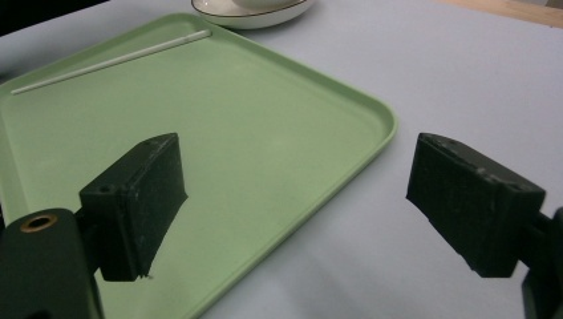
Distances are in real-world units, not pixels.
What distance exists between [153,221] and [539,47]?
372 mm

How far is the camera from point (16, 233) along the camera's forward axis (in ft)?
0.201

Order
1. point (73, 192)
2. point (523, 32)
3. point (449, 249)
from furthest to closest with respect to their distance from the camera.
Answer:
1. point (523, 32)
2. point (73, 192)
3. point (449, 249)

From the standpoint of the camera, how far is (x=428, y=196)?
0.307ft

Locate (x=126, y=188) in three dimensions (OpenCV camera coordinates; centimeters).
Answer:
(-3.7, 0.7, 6.8)

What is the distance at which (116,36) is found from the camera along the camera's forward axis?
1.275 ft

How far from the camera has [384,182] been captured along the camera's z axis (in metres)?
0.200

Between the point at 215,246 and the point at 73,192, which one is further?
the point at 73,192

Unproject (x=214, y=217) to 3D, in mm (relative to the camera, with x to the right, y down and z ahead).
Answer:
(-45, 40, 196)

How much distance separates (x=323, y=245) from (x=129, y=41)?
0.387m

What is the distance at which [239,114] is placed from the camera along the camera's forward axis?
0.864 feet

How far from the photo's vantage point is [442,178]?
87mm

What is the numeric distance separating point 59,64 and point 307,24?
1.043 feet

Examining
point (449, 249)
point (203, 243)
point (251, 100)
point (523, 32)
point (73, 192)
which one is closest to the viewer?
point (449, 249)

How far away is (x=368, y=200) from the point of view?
19.2 centimetres

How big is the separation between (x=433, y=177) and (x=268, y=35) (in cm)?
32.5

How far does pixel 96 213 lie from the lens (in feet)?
0.222

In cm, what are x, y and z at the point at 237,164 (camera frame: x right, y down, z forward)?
(-3.4, 0.4, 22.5)

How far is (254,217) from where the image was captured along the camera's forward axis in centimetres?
19.2

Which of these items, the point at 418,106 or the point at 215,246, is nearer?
the point at 215,246

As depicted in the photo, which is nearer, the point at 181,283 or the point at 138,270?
the point at 138,270

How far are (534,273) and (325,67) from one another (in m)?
0.270
